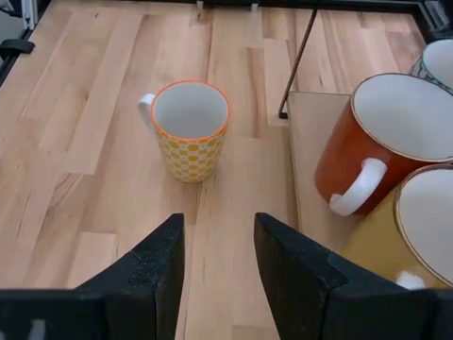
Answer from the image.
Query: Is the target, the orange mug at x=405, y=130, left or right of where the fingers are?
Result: I'd say right.
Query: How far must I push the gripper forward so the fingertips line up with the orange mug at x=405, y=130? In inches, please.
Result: About 5.4 in, forward only.
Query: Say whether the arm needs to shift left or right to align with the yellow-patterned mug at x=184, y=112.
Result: The yellow-patterned mug at x=184, y=112? left.
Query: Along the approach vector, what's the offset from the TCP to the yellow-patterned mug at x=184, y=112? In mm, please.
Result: 270 mm.
